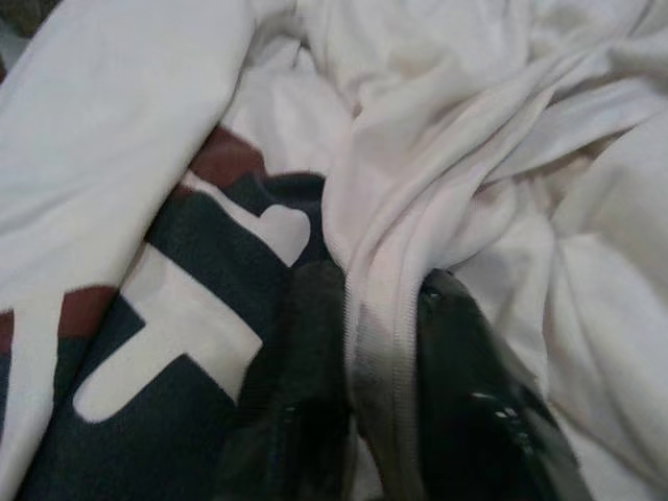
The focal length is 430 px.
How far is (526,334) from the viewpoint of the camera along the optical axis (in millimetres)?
93

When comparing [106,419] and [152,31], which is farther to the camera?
[152,31]

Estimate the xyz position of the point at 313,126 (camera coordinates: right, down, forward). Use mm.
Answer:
(-7, -39, 134)

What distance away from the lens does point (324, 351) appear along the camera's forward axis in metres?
0.064

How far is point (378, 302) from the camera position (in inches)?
3.19

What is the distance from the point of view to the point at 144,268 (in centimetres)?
9.7

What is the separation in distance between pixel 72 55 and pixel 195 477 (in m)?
0.147

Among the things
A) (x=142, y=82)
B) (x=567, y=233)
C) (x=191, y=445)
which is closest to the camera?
(x=191, y=445)

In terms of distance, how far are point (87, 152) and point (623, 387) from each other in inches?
5.41

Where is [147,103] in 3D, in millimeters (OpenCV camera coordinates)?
(-57, -45, 129)

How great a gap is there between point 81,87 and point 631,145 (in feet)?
0.538

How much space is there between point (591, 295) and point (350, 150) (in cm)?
7.1

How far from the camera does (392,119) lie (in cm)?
12.5

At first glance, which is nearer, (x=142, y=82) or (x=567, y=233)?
(x=567, y=233)

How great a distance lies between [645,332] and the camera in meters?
0.085

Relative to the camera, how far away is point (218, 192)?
0.110 meters

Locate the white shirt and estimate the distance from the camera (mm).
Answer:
(437, 189), 104 mm

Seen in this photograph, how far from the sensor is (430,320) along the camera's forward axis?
0.224ft
